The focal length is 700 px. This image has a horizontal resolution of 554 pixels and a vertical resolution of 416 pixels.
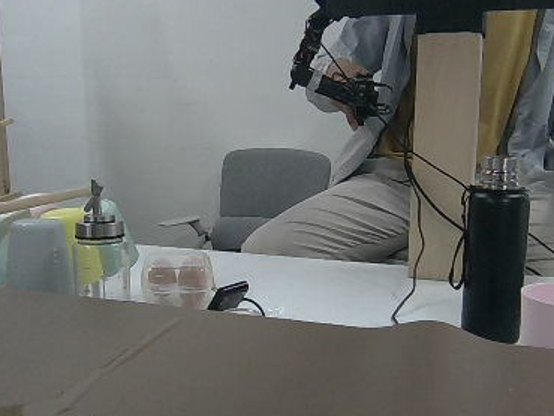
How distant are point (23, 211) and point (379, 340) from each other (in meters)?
0.49

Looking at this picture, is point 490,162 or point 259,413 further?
point 490,162

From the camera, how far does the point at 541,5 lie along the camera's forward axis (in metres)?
1.07

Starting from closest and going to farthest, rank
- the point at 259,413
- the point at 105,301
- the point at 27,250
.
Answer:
the point at 259,413 < the point at 105,301 < the point at 27,250

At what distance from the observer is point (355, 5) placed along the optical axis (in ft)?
3.79

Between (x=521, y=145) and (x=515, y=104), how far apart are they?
92 millimetres

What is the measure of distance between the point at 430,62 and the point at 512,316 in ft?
1.50

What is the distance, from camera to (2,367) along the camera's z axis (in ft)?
1.60

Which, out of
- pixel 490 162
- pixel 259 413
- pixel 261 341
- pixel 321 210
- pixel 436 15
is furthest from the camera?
pixel 321 210

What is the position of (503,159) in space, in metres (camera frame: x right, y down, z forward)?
(0.268, -0.057, 0.838)

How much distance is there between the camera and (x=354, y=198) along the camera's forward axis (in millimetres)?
1499

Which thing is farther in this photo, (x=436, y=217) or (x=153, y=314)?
(x=436, y=217)

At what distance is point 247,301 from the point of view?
944 millimetres

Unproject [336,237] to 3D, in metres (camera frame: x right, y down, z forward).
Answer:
(0.122, 0.061, 1.436)

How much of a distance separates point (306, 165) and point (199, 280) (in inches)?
58.12

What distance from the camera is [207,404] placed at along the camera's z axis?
1.414 ft

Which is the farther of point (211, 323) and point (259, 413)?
point (211, 323)

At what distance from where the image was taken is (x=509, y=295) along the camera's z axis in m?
0.84

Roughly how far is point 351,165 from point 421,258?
0.53m

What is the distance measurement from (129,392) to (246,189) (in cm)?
207.5

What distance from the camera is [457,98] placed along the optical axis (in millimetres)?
1121

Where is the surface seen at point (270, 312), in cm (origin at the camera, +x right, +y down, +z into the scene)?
(-1.0, 14.7, 97.4)

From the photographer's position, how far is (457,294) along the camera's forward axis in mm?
1075
